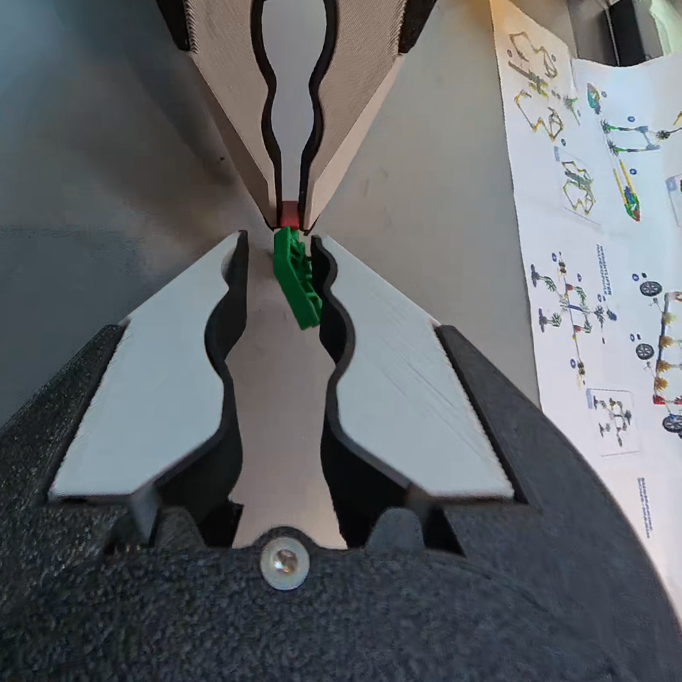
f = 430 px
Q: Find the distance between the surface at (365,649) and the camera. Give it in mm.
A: I'd estimate 50 mm.
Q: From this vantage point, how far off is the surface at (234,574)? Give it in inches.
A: I'd estimate 2.1 in.
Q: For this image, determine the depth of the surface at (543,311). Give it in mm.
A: Roughly 319 mm.
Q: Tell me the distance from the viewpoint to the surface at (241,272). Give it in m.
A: I'd say 0.118 m.
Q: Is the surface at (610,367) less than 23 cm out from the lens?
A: no
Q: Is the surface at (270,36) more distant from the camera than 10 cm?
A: yes
